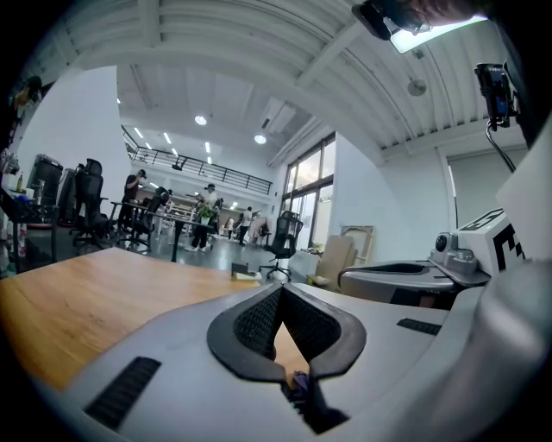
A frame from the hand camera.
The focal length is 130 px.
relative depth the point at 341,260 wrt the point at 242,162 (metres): -3.9
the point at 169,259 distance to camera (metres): 1.8
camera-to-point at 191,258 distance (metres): 2.2
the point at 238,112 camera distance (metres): 4.1
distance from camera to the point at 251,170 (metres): 6.3
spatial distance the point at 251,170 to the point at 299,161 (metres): 2.5
